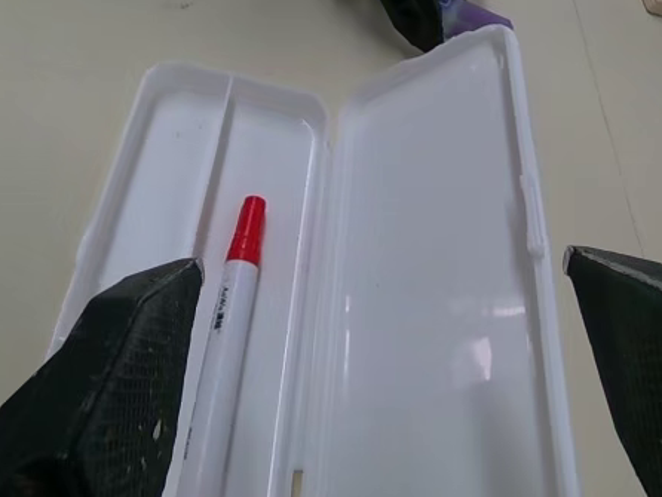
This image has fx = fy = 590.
The lid at pixel column 443, row 344 — depth, in centimetres? Number only.
=> 19.0
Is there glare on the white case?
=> Yes, there are bright reflections on its shiny right half.
Quick one: depth of the red marker at pixel column 221, row 392, in centimetres? Number only.
=> 21.4
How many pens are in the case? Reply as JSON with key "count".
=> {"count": 1}
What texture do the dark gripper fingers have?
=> A fine, grid-like texture
